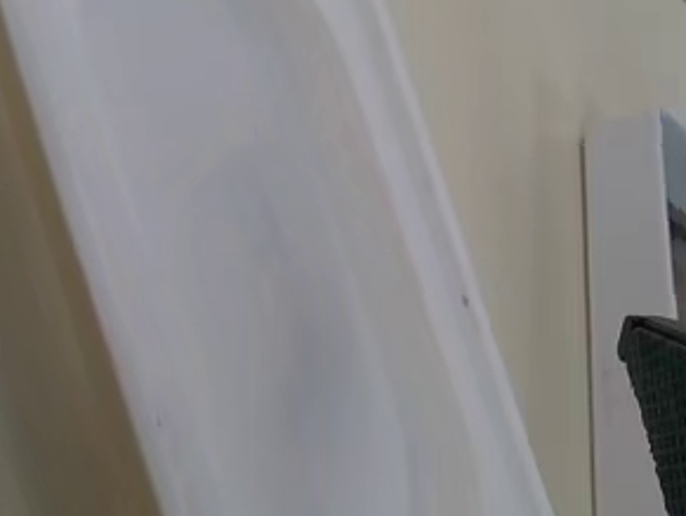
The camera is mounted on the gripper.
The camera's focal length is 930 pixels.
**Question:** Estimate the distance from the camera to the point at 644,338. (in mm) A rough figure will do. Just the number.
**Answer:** 105

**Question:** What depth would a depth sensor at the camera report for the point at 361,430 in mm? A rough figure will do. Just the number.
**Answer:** 170

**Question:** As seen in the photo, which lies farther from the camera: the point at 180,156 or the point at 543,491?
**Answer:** point at 543,491

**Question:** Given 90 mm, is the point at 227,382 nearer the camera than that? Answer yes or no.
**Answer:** No.

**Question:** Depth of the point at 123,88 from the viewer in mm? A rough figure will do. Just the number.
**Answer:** 144

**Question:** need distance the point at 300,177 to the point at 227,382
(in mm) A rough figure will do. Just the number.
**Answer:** 44

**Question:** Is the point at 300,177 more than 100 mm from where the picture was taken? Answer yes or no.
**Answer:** Yes.

